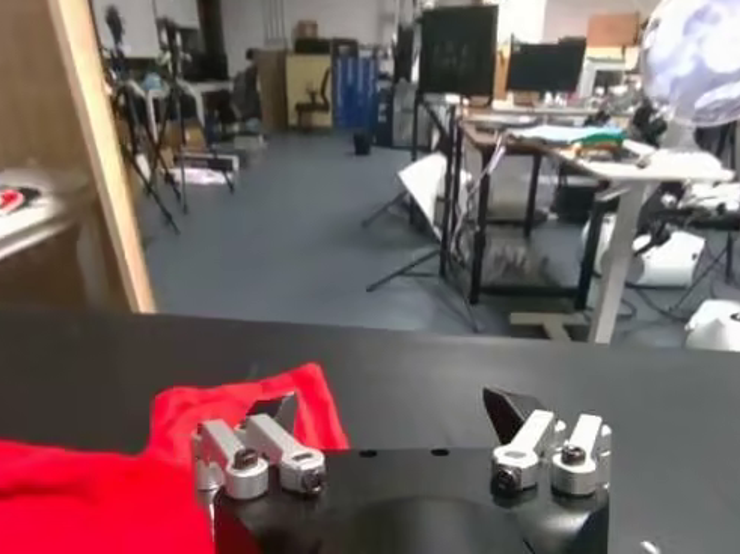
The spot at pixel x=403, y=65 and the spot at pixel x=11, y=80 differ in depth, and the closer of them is the spot at pixel x=11, y=80.
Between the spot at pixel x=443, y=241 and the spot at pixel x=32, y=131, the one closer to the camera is the spot at pixel x=32, y=131.
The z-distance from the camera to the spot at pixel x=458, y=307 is 2.25 meters.
